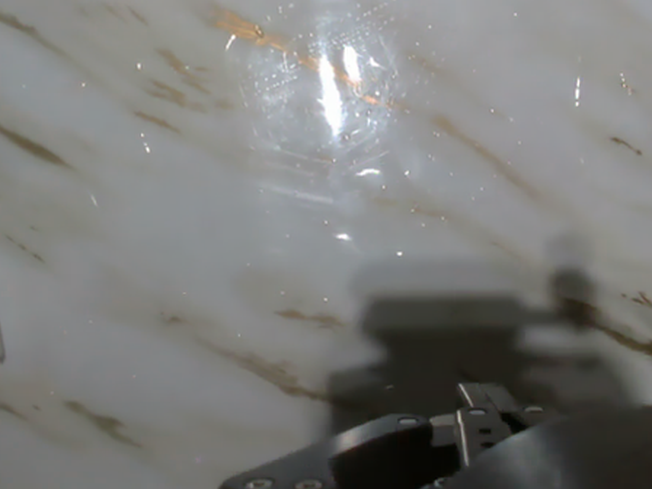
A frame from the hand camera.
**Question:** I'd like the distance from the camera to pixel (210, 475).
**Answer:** Approximately 0.441 meters.

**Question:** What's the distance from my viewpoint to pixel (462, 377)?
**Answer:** Roughly 0.429 meters from the viewpoint.

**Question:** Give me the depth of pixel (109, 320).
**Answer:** It's roughly 0.433 meters from the lens.

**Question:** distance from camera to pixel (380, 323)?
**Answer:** It's 0.427 meters away.

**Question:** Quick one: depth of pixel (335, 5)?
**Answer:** 0.409 meters.

